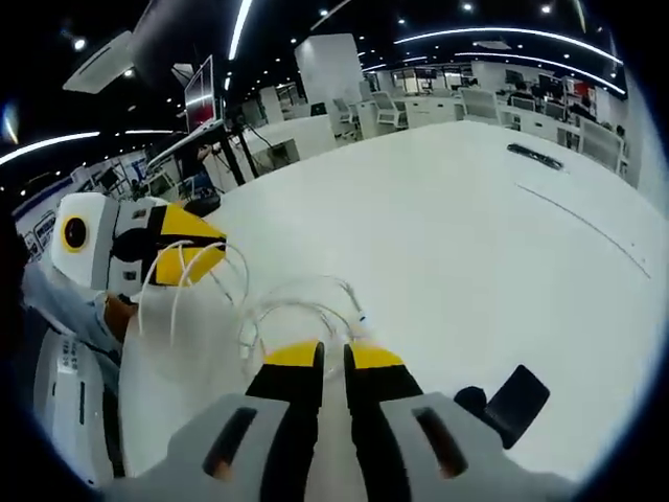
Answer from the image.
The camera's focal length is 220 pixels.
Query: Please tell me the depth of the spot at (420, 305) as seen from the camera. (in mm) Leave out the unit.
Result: 151
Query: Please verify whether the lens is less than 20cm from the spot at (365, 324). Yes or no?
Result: Yes.
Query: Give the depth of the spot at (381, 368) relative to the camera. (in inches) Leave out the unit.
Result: 3.4
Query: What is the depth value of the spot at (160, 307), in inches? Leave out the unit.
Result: 8.1
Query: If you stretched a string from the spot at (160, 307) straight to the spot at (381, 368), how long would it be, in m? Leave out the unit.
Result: 0.266
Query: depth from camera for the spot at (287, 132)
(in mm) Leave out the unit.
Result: 1744
